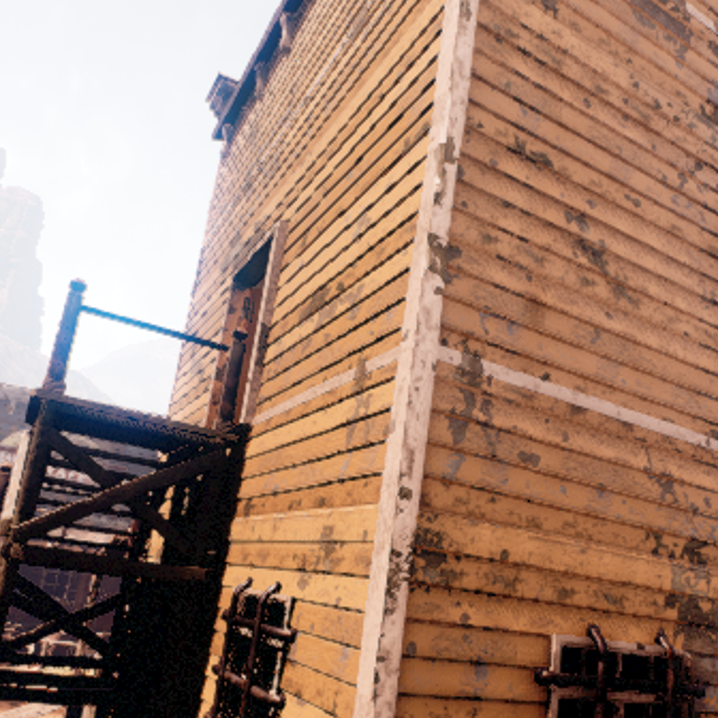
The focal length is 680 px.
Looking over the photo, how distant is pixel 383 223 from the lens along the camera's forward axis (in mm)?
5405

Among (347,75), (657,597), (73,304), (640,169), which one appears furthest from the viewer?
(347,75)

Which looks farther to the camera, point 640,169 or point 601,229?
point 640,169

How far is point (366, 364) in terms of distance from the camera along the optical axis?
494 centimetres

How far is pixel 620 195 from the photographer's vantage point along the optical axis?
564 centimetres

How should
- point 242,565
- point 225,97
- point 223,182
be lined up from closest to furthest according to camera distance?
point 242,565, point 223,182, point 225,97

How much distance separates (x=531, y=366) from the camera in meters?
4.80

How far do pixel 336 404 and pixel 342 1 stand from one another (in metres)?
5.20

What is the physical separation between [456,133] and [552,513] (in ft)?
8.85

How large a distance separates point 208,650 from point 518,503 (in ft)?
12.2

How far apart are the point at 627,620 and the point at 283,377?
3.69 metres

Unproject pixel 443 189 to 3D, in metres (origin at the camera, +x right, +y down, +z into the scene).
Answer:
(0.57, -1.11, 4.74)

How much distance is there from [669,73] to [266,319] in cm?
440

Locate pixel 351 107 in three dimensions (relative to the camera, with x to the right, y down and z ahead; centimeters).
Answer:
(-6, -233, 684)

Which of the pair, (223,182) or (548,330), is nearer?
(548,330)

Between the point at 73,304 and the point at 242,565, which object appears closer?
the point at 242,565

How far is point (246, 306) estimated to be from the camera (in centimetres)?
911

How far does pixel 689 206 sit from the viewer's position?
6.04m

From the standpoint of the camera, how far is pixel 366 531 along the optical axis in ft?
13.9

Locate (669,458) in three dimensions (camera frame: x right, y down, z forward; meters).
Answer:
(2.45, 0.80, 5.26)

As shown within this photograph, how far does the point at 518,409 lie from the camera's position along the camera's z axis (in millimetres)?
4656

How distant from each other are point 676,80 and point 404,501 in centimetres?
474

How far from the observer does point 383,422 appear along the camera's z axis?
176 inches
